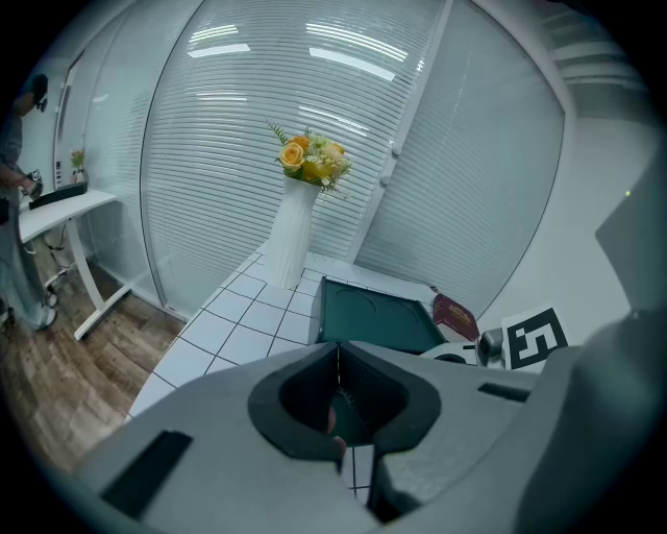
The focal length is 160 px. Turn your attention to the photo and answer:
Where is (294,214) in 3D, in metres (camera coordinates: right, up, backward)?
(-0.078, 0.101, -0.289)

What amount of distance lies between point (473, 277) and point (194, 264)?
145.4 centimetres

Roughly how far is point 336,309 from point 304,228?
0.553 feet

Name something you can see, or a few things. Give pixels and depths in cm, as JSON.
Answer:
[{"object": "open box", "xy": [373, 319], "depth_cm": 26.8}]

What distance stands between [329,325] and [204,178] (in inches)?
27.36

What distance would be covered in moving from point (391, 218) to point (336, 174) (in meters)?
0.34

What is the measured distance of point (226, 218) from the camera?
534mm

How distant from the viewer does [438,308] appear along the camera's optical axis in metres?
0.46

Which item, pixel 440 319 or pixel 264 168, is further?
pixel 264 168

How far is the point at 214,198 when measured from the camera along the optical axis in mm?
496

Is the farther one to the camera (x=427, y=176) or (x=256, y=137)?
(x=427, y=176)

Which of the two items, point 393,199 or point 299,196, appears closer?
point 299,196

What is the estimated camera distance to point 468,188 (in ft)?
1.64

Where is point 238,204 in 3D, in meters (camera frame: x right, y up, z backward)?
(-0.364, 0.232, -0.515)

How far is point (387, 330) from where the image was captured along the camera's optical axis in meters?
0.25

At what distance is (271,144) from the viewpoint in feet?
1.41

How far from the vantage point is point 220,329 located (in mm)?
214

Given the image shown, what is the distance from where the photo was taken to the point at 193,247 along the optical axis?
0.58 m
